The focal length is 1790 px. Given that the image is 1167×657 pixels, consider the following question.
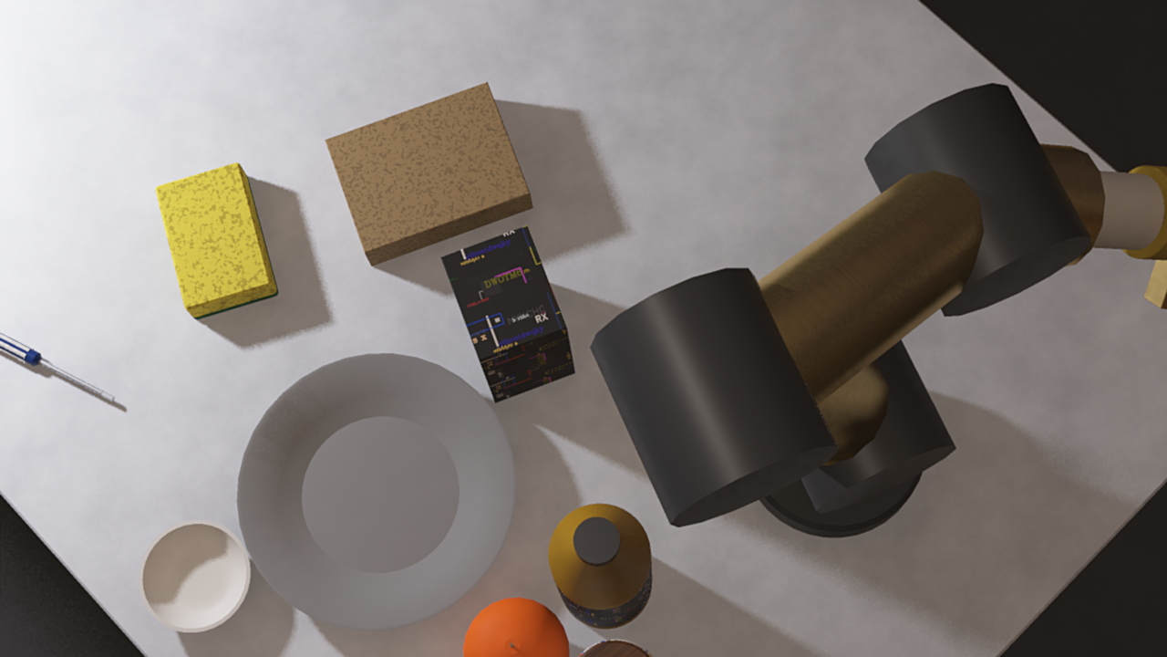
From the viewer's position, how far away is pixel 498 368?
128.1 centimetres

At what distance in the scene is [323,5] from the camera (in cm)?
146.6

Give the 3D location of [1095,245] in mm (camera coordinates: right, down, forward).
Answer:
(335, -54, 1171)

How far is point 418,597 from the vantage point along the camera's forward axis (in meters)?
1.315

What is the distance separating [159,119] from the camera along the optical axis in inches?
56.87

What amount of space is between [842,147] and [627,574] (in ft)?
1.392

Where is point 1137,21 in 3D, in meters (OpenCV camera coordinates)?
(0.661, -0.366, 2.139)

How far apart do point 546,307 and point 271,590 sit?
1.004ft

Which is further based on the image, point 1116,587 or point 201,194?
point 1116,587

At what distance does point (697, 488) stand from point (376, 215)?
1.657 ft

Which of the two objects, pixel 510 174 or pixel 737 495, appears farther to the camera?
pixel 510 174

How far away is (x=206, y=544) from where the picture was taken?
4.404 feet

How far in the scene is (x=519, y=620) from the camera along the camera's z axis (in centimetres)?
125.6

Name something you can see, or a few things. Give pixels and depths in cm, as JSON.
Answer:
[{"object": "box", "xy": [511, 313], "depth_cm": 125.5}, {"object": "sponge", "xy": [216, 241], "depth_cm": 138.2}]

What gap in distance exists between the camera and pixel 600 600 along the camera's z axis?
1.184m

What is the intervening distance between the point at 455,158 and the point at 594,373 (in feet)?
0.653

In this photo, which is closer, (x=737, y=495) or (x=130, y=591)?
(x=737, y=495)

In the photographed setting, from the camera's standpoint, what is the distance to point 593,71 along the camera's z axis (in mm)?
1440
